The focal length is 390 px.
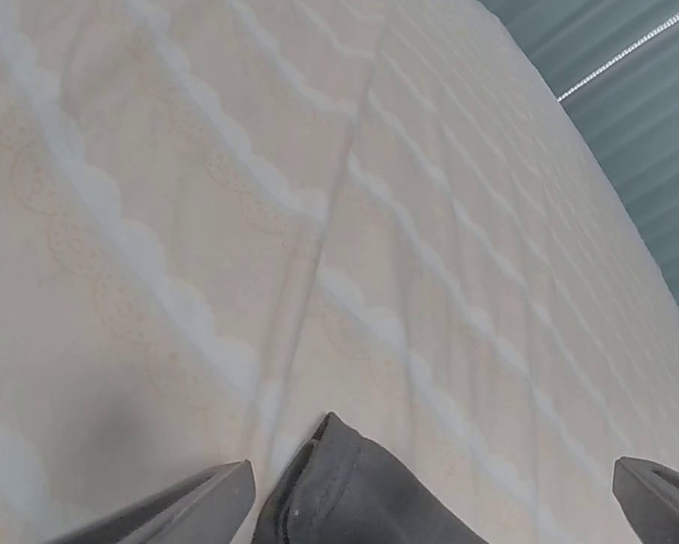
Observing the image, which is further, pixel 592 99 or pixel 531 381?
pixel 592 99

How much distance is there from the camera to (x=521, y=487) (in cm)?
19.6

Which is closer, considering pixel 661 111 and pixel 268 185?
pixel 268 185

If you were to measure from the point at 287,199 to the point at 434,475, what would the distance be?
0.15m

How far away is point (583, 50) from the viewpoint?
3.576 feet

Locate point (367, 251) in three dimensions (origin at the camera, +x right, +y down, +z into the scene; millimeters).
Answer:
(14, -11, 205)

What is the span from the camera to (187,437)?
0.12 meters

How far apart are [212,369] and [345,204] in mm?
114

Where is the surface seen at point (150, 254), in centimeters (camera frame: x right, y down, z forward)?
(-6.8, -0.6, 13.8)

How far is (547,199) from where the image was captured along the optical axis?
44.2 centimetres

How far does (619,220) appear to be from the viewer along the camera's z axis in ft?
2.60

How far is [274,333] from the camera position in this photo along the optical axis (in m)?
0.15

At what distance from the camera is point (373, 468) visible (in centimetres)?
13.7

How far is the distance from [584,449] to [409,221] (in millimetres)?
230

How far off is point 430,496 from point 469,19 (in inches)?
33.41

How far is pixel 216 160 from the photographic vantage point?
0.17 meters

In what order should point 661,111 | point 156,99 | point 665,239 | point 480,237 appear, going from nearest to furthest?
point 156,99, point 480,237, point 661,111, point 665,239

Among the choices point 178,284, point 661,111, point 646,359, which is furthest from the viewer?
point 661,111

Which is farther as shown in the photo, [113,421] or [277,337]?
[277,337]

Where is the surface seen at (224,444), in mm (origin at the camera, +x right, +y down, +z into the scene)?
(-40, 56, 124)

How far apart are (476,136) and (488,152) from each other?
21 mm

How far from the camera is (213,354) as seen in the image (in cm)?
13.7

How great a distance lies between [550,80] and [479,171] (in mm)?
1234
